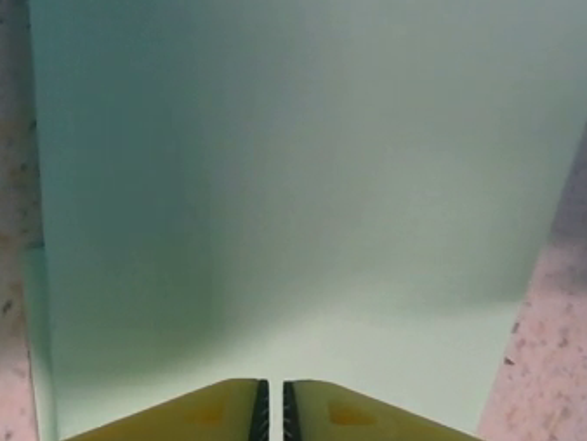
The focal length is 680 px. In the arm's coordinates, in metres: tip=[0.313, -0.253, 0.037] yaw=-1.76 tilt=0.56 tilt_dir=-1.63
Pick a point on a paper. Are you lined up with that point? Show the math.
Paper: pixel (320, 42)
Where the gripper would land: (200, 320)
Gap right in the image ~ 0.022 m
Gap up in the image ~ 0.044 m
Image right, in the arm's axes = (cos(yaw), sin(yaw)) = (cos(-1.76), sin(-1.76)) = (-0.188, -0.982)
Image up, in the arm's axes = (-sin(yaw), cos(yaw)) = (0.982, -0.188)
Move = gap right * image right + gap up * image up = 0.022 * (-0.188, -0.982) + 0.044 * (0.982, -0.188) = (0.039, -0.030) m
Goal = tip + move = (0.313, -0.253) + (0.039, -0.030) = (0.352, -0.283) m
Distance to move = sqrt(0.039**2 + (-0.030)**2) = 0.049 m
Lined up (within 0.02 m)? 0.049 >= 0.02, so no
